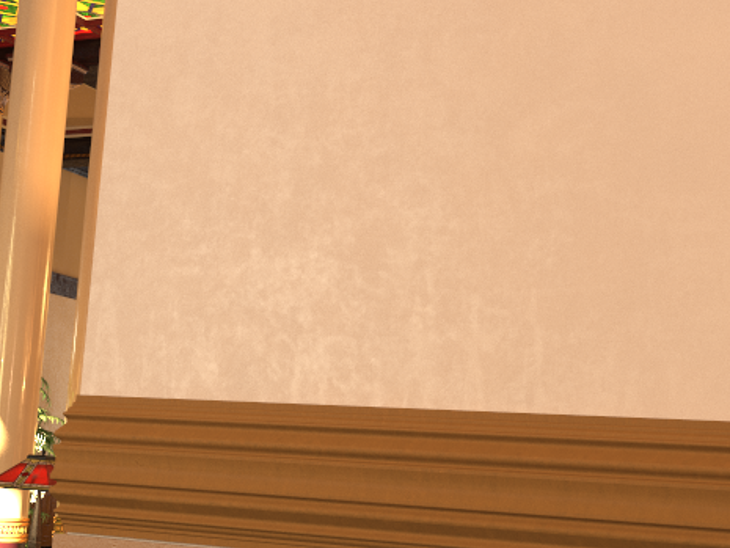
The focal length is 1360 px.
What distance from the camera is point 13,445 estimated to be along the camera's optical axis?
817 cm

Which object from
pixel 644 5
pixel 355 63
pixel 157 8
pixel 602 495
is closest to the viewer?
pixel 602 495

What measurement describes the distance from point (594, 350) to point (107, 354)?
0.73 m

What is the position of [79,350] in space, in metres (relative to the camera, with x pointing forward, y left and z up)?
(9.01, 1.86, -0.52)

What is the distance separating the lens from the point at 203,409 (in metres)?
1.89

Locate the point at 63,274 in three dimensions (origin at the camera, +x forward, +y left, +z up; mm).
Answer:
(22046, 4799, -30)

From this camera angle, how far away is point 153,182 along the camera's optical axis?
6.58 ft

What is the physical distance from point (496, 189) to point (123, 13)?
68 cm

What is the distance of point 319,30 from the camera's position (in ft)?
6.32

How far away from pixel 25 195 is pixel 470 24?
6.92 m

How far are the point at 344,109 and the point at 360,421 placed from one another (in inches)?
16.9

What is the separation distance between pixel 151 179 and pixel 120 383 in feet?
0.98

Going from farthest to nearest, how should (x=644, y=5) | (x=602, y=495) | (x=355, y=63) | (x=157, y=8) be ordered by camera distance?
(x=157, y=8)
(x=355, y=63)
(x=644, y=5)
(x=602, y=495)

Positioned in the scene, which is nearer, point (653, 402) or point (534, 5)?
point (653, 402)

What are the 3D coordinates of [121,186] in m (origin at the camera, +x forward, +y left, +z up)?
(2.03, 0.36, 0.13)

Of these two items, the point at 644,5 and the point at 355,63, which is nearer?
the point at 644,5

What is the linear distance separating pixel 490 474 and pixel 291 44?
68 centimetres

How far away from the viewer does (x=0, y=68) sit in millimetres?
16188

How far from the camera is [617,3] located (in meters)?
1.74

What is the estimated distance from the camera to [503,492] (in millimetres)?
1662

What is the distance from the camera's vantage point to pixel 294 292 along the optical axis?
1.87 metres

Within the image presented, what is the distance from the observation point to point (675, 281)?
5.38 feet
